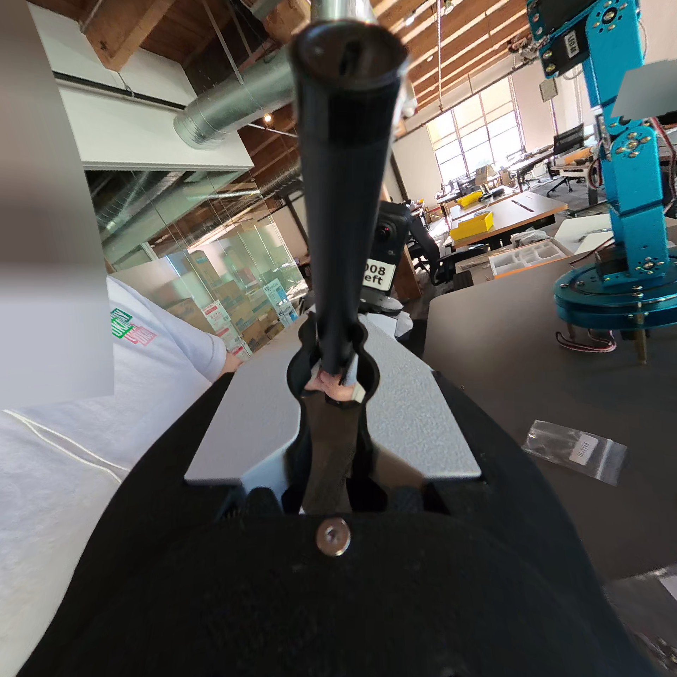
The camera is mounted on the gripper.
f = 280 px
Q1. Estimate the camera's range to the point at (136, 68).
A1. Approx. 2.551 meters

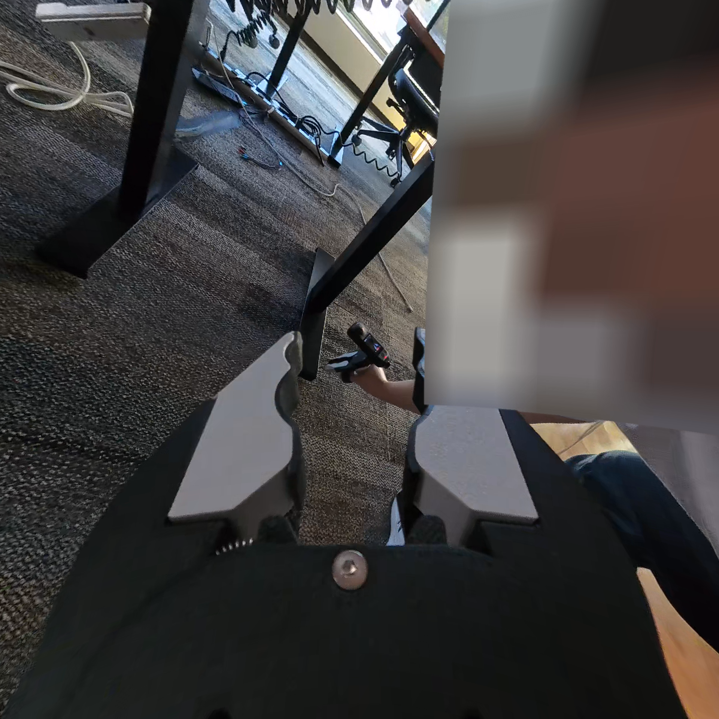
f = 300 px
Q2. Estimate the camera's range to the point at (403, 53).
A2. Approx. 1.572 meters

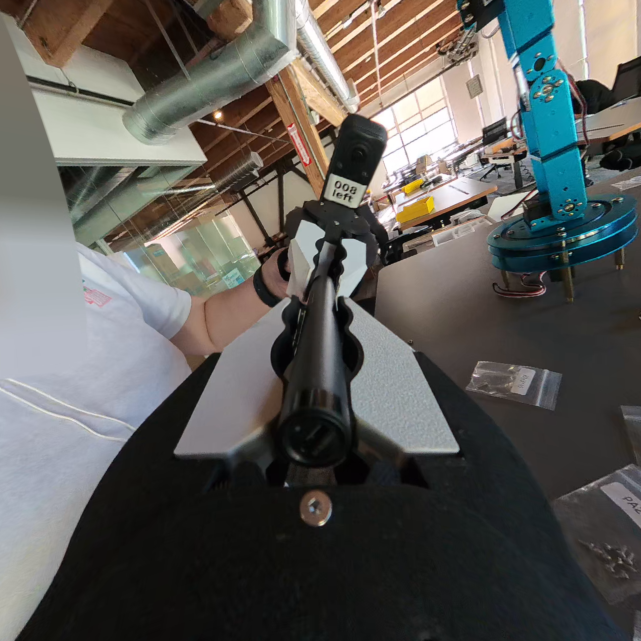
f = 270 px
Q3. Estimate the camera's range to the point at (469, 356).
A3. Approx. 0.283 meters

